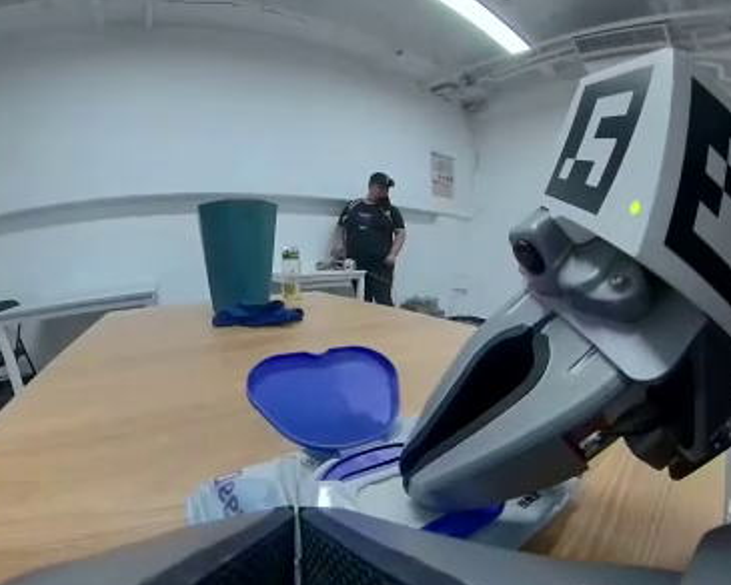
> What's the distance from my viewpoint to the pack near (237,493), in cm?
around 11.3 centimeters
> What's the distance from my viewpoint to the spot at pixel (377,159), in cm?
around 335.0 centimeters
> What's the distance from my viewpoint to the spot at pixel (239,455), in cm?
around 17.8 centimeters
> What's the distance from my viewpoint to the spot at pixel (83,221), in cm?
around 178.7 centimeters
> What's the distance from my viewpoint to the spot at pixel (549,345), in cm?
around 11.6 centimeters
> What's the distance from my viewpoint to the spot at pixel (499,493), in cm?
around 10.2 centimeters
